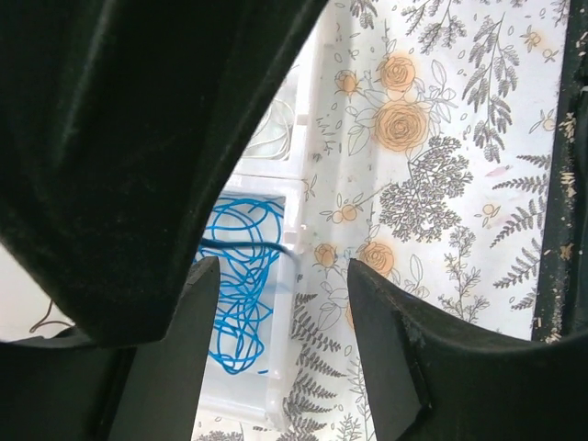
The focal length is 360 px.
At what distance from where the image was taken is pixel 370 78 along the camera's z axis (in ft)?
0.93

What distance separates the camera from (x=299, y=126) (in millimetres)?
216

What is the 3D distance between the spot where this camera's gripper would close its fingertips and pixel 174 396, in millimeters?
69

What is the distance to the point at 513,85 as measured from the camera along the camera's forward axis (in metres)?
0.26

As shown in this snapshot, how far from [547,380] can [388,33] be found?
298 millimetres

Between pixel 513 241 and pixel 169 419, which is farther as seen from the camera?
pixel 513 241

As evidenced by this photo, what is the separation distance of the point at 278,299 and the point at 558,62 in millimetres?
261

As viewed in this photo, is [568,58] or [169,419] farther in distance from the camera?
[568,58]

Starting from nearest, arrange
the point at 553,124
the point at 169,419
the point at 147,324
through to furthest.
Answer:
the point at 147,324
the point at 169,419
the point at 553,124

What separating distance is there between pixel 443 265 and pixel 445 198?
0.164 ft

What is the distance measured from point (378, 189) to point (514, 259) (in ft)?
0.36

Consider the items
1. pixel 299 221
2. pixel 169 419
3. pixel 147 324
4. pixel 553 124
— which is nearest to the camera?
pixel 147 324

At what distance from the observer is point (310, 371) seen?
0.29 metres

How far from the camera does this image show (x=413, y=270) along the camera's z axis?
27.5 cm

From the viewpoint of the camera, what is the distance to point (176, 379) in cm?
9.3

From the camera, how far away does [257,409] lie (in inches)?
9.97

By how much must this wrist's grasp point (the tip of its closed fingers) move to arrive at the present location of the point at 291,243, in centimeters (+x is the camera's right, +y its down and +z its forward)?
(0.4, -0.6, 6.7)

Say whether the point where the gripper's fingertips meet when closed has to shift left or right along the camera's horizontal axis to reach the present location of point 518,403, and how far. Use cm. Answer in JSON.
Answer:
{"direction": "right", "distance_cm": 3.1}

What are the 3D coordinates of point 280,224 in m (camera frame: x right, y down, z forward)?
(-0.005, 0.001, 0.295)

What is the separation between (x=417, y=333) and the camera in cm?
7.5

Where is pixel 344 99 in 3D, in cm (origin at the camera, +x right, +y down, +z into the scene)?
(4.7, -10.0, 28.9)

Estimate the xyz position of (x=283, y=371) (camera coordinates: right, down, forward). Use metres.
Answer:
(-0.002, 0.090, 0.218)

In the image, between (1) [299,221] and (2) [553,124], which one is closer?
(1) [299,221]

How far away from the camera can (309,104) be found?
215mm

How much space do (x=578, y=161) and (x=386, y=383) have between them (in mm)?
263

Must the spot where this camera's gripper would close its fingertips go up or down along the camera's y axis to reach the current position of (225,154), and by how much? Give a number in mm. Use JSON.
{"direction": "up", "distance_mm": 29}

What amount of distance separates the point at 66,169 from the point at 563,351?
0.202 feet
